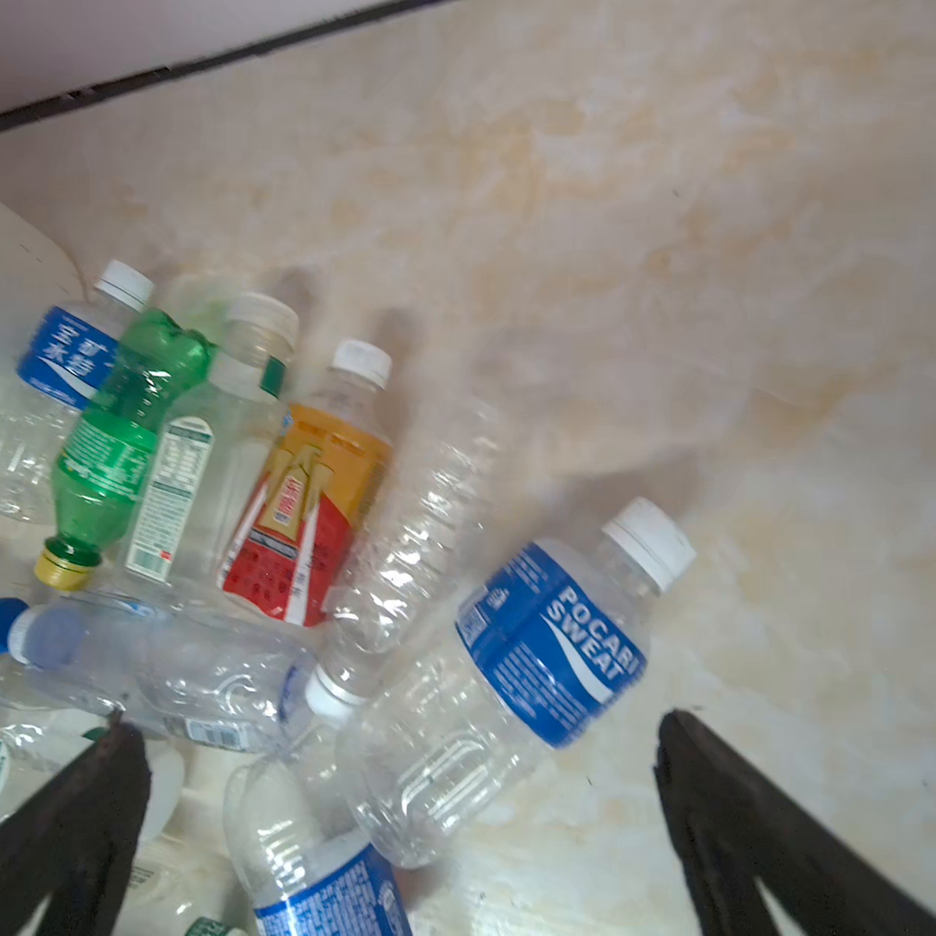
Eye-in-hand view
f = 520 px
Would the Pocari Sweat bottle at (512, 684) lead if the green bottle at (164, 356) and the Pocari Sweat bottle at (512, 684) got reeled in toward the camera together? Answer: Yes
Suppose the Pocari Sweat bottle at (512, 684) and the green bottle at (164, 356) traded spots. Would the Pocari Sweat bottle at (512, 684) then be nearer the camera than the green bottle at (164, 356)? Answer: No
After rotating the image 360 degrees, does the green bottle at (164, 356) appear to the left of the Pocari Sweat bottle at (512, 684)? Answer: Yes
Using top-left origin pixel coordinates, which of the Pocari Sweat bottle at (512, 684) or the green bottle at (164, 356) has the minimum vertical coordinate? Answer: The green bottle
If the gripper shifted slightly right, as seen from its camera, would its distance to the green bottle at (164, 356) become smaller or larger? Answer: Larger
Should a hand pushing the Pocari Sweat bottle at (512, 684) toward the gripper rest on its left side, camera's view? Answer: No
